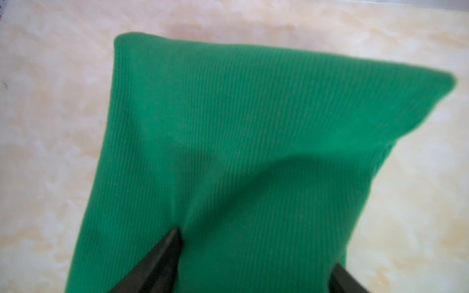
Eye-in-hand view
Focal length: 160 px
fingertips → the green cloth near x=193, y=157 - 2.0in
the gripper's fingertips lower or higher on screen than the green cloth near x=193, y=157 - lower
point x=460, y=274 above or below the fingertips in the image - below
